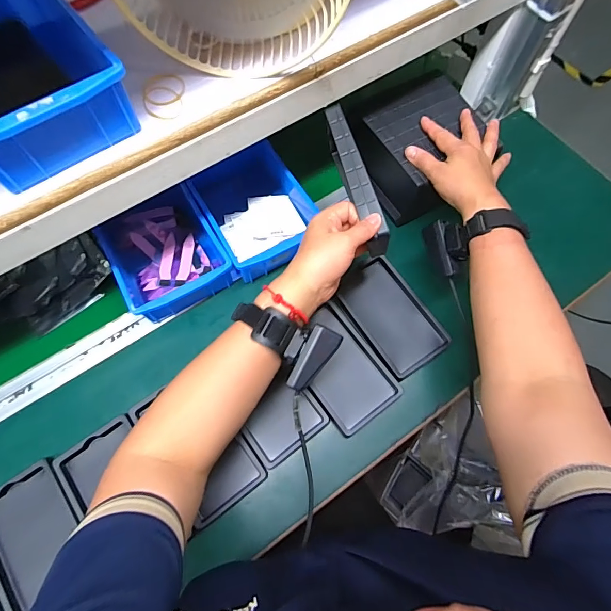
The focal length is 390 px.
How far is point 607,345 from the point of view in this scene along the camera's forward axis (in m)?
1.061

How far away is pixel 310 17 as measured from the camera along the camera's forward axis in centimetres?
36.0

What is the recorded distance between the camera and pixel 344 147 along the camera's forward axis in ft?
1.403

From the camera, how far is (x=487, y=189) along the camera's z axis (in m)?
0.447

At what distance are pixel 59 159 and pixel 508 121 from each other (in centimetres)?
67.8

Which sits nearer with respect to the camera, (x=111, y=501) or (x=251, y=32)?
(x=111, y=501)

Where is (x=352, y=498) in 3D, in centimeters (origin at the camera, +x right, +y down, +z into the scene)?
(7.6, 31.5, 64.1)

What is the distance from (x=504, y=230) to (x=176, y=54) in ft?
1.204

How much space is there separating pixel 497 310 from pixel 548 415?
11.0 cm

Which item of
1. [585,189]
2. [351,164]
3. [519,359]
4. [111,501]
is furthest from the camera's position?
[585,189]

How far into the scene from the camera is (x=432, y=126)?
51.1 centimetres

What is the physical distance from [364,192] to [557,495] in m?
0.313

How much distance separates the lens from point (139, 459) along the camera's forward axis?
0.324 meters

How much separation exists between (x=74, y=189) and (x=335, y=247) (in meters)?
0.234

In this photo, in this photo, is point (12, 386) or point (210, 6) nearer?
point (210, 6)

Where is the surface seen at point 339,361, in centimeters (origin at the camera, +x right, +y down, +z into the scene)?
(4.4, 7.3, 51.0)

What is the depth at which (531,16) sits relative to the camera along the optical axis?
1.738 ft

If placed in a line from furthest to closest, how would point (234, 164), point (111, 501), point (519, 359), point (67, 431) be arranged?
point (234, 164), point (67, 431), point (519, 359), point (111, 501)

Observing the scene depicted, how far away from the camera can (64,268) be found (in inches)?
20.57

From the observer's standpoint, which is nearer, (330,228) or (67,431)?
(330,228)

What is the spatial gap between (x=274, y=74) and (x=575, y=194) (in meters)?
0.522

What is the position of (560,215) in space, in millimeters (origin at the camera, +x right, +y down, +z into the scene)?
(421, -148, 648)

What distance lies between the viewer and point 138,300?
520 millimetres
